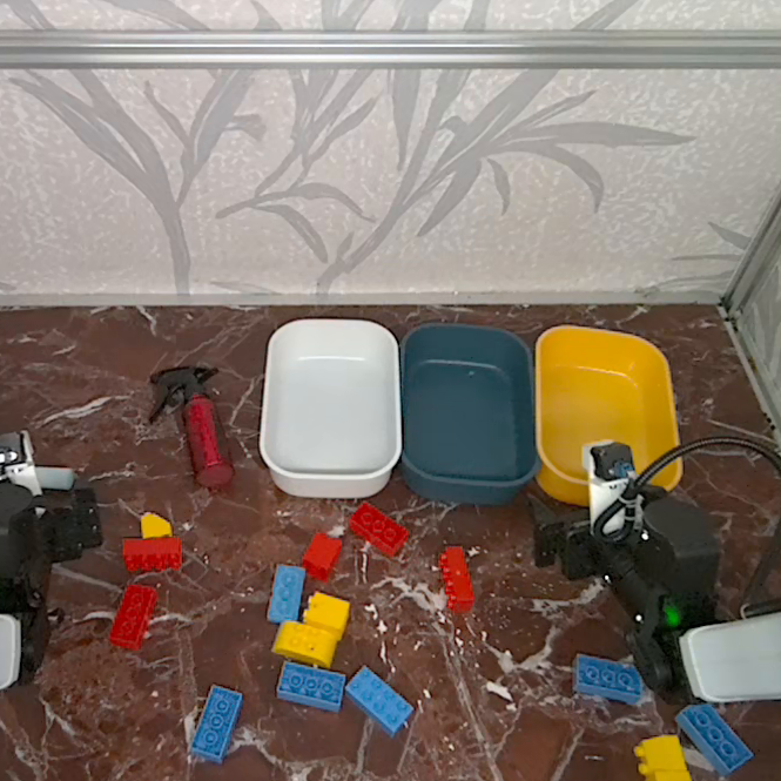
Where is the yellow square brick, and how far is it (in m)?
(322, 608), 0.907 m
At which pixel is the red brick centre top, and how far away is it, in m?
(367, 523), 0.984 m
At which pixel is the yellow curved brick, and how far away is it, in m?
(314, 645), 0.895 m
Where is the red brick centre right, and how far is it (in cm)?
(456, 570), 93.7 cm
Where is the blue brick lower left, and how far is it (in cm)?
(214, 736), 83.2 cm
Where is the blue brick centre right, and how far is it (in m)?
(389, 708), 0.856 m
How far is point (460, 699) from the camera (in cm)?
87.7
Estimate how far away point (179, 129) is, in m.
1.065
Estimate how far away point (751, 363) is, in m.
1.221
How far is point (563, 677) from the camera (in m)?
0.892
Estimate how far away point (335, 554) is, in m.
0.959
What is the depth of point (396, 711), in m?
0.856
